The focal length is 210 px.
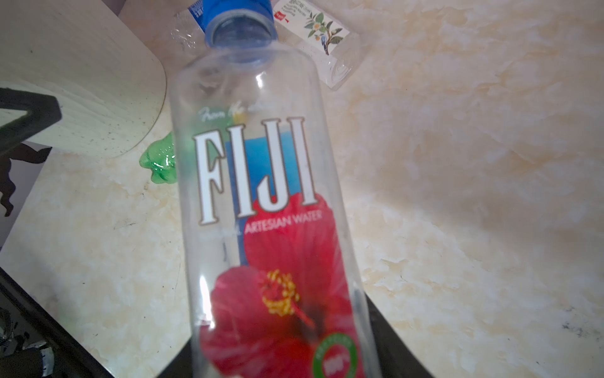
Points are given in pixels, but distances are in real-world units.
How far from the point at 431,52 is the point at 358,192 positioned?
203 millimetres

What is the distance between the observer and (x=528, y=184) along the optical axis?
0.225 meters

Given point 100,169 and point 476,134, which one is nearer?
point 476,134

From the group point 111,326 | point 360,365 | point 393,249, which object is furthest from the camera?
point 111,326

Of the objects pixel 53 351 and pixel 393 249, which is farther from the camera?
pixel 53 351

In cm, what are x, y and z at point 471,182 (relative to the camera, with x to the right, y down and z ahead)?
(20.3, 0.3, 23.9)

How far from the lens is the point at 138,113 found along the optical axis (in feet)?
1.166

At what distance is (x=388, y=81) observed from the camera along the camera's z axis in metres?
0.291

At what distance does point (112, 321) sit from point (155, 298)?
0.083 meters

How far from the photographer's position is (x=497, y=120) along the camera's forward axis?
0.246 metres

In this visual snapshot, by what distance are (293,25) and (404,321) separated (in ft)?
1.167

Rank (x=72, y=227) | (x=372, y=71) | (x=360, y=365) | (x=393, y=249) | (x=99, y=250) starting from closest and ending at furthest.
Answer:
(x=360, y=365), (x=393, y=249), (x=372, y=71), (x=99, y=250), (x=72, y=227)

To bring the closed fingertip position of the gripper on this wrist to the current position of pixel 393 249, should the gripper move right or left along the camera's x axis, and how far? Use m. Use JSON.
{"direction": "right", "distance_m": 0.118}

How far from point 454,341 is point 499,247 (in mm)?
101

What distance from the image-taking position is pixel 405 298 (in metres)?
0.232

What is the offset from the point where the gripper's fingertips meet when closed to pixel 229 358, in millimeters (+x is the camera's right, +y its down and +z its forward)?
(-15, -8, -41)

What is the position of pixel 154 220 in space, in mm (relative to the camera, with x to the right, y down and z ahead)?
(-223, 62, 341)

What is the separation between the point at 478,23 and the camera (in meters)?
0.276

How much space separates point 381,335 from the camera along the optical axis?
0.066 metres

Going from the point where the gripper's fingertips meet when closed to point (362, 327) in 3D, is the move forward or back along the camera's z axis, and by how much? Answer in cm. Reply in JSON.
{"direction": "back", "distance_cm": 3.7}

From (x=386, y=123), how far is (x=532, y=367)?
0.265 metres

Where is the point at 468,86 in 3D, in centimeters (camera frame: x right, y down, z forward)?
(21.8, -10.7, 26.2)

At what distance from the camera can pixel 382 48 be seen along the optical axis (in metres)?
0.303

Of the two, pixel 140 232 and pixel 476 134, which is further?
pixel 140 232

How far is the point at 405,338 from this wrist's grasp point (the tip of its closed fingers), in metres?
0.208

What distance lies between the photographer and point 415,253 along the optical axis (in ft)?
0.783

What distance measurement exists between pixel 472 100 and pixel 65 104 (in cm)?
51.6
